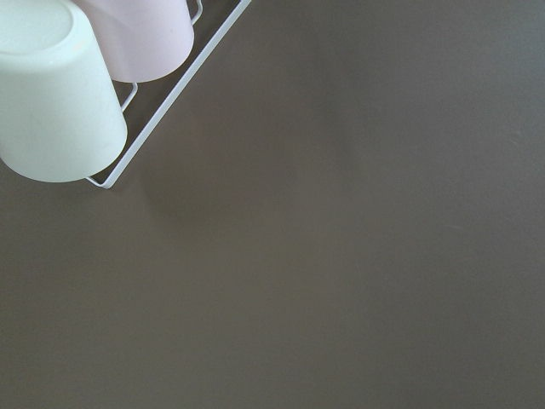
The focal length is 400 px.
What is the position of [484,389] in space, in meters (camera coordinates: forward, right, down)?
(0.325, 0.175, 0.151)

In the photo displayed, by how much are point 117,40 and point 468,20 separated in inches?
12.02

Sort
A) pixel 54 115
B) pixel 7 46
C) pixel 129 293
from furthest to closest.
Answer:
pixel 129 293 → pixel 54 115 → pixel 7 46

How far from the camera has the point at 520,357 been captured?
0.328 m

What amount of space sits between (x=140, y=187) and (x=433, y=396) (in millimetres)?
295

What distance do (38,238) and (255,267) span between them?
17.8 cm

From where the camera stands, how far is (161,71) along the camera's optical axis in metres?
0.239

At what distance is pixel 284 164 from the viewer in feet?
1.100

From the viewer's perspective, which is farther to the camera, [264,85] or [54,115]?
[264,85]

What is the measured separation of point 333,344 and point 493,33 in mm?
308

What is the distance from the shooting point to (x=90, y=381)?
31.3 cm

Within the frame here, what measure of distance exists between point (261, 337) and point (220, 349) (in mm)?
33

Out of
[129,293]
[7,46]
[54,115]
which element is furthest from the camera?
[129,293]

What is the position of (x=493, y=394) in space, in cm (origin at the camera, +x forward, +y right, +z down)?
(32.4, 18.2, 15.5)

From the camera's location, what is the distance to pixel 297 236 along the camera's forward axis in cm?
33.0

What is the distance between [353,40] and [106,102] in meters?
0.226

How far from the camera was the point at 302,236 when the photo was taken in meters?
0.330

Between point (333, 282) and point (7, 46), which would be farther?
point (333, 282)

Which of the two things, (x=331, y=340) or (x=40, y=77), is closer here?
(x=40, y=77)

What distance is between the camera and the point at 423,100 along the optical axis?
346 millimetres

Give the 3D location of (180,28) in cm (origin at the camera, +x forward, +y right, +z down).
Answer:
(23.3, -5.4, -10.5)

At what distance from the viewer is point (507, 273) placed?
33.4 centimetres

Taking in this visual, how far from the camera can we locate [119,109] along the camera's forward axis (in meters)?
0.242
